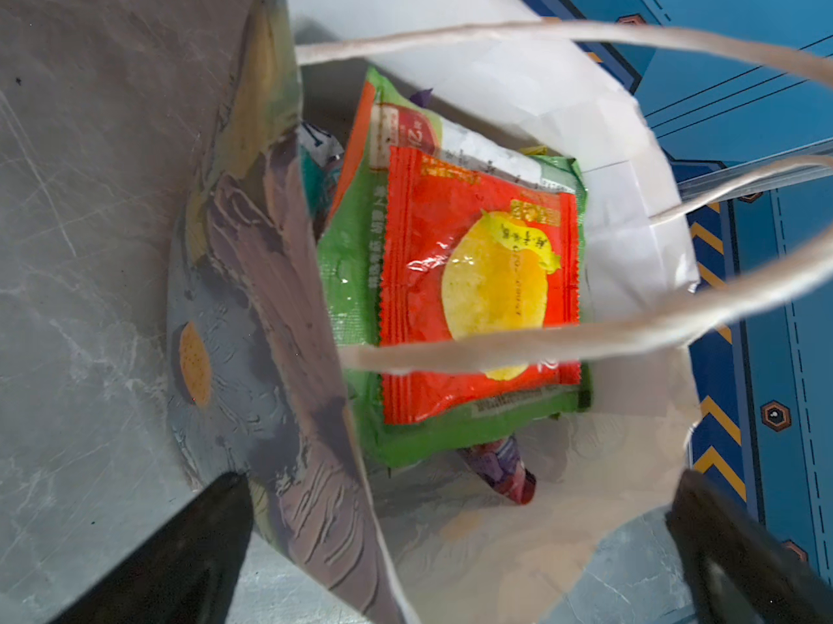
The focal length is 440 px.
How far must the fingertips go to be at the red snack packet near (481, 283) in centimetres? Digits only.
7.8
